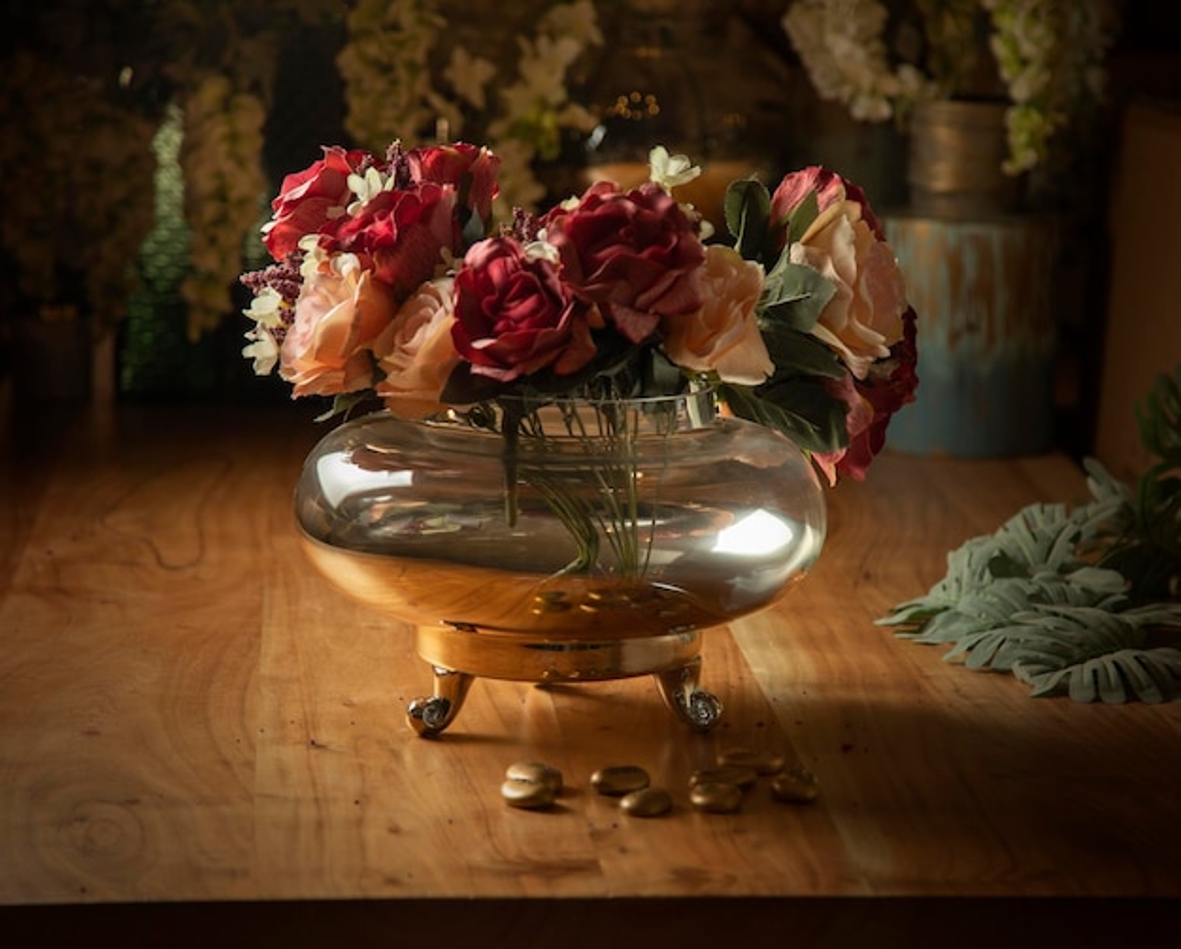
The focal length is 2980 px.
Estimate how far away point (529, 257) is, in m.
1.463
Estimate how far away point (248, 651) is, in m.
1.797
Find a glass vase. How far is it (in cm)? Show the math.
Location: (561, 536)
Edge pixels: (304, 536), (821, 536)
Span in the image = 821 - 304 = 517 px
True span ≈ 26.9 cm
Depth = focal length · true span / span in the image = 2980 · 26.9 / 517 = 155.1 cm
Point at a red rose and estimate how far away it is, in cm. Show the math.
Location: (629, 255)
Edge pixels: (576, 204), (693, 312)
Span in the image = √((693 - 576)² + (312 - 204)²) = 159 px
True span ≈ 7.7 cm
Depth = focal length · true span / span in the image = 2980 · 7.7 / 159 = 144.3 cm
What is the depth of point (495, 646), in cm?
158.8
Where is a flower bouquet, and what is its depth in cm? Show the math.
Location: (583, 297)
Edge pixels: (249, 274), (912, 325)
Span in the image = √((912 - 249)² + (325 - 274)²) = 665 px
True span ≈ 33.4 cm
Depth = focal length · true span / span in the image = 2980 · 33.4 / 665 = 149.7 cm
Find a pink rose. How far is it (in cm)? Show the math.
Location: (848, 268)
Edge pixels: (808, 168), (880, 357)
Span in the image = √((880 - 808)² + (357 - 168)²) = 202 px
True span ≈ 10.3 cm
Depth = focal length · true span / span in the image = 2980 · 10.3 / 202 = 152.0 cm
